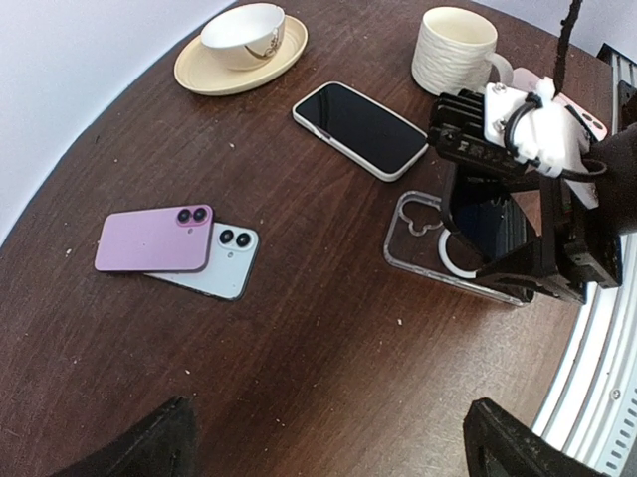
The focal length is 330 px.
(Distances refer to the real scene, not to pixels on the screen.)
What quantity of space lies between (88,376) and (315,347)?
250 mm

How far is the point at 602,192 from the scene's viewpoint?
0.434 feet

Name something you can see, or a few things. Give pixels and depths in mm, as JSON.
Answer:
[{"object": "table", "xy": [299, 348], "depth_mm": 275}]

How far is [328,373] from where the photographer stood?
0.871 feet

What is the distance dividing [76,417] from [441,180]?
46.7 cm

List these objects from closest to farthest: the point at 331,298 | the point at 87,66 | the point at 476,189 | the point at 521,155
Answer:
the point at 521,155 → the point at 476,189 → the point at 331,298 → the point at 87,66

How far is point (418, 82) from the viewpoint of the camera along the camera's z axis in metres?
0.37

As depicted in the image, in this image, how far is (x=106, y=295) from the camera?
0.31 metres

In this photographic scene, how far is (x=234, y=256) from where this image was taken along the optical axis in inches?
12.01

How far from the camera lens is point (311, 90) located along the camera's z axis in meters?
0.39

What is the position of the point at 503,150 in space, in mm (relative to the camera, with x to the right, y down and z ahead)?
(81, -45, 135)

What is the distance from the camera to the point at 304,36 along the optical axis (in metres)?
0.40

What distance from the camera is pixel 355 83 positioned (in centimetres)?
38.9

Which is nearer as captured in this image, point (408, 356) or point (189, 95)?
point (408, 356)

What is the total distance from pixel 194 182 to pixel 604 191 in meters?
0.37

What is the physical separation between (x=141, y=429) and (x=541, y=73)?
1.883 feet

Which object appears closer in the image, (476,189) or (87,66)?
(476,189)

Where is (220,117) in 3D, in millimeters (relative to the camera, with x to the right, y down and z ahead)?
(-136, -167, 389)
